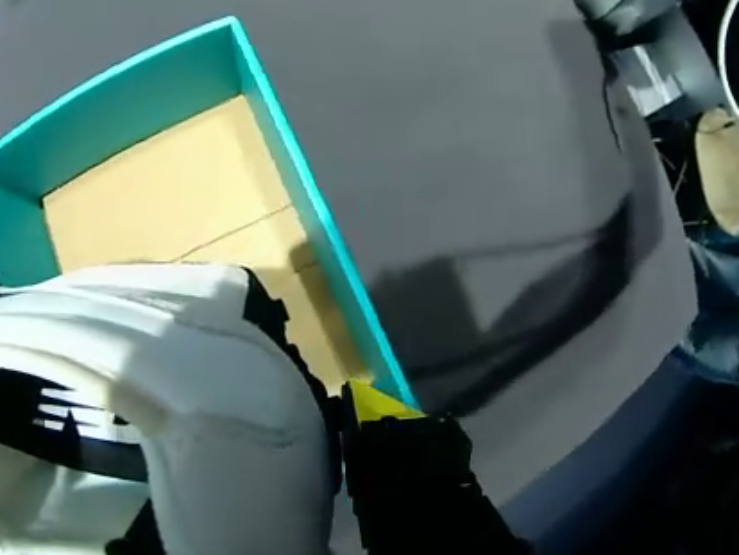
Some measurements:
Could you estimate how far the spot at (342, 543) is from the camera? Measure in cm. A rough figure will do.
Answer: Approximately 41 centimetres.
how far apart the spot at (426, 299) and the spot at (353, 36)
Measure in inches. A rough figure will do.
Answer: Approximately 13 inches.
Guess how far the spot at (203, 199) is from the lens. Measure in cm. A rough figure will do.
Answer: Approximately 37 centimetres.
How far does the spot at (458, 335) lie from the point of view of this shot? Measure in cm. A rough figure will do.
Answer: Approximately 43 centimetres.
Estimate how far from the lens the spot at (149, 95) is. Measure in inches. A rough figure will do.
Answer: Approximately 11 inches.
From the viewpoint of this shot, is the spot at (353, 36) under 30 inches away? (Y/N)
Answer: Y.
